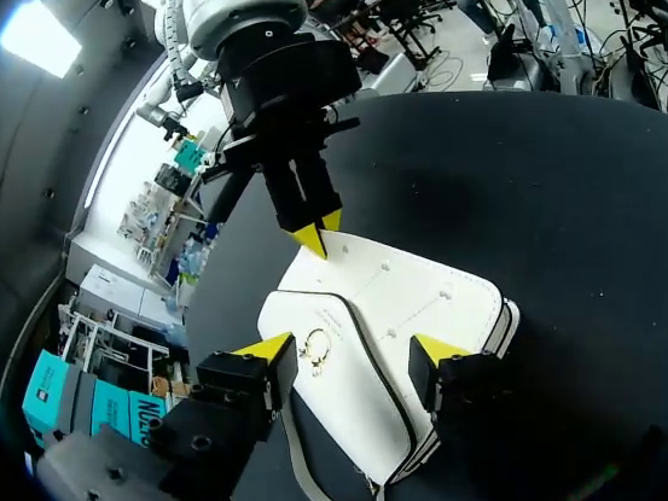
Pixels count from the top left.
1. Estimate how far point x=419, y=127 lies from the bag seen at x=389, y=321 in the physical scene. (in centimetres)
23.8
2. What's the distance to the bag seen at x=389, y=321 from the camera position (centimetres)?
14.3
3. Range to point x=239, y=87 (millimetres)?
116
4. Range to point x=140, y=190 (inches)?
139.5
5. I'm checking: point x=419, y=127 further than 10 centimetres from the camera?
Yes
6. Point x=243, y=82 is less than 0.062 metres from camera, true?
No
